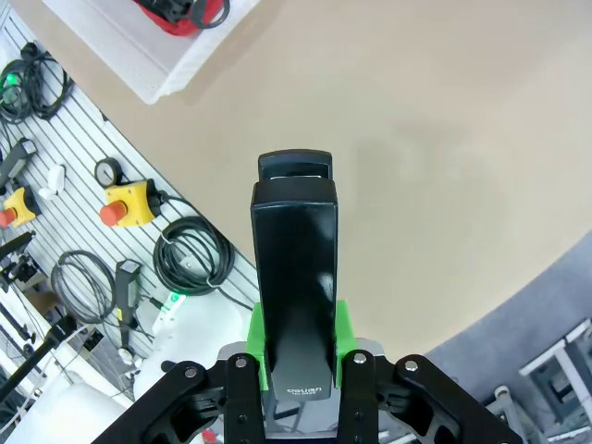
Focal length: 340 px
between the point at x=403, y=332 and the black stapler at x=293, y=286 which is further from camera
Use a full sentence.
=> Given the point at x=403, y=332 and the black stapler at x=293, y=286, the farther one from the lens is the point at x=403, y=332.
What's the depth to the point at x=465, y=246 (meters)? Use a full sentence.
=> The point at x=465, y=246 has a depth from the camera of 0.39 meters.
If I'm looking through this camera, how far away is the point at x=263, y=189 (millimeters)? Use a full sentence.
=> In this image, the depth of the point at x=263, y=189 is roughly 101 millimeters.
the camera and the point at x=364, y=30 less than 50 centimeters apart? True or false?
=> True.
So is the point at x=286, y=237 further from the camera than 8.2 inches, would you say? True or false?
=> False.
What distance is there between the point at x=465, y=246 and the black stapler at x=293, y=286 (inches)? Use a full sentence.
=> The vector from the point at x=465, y=246 to the black stapler at x=293, y=286 has a length of 14 inches.
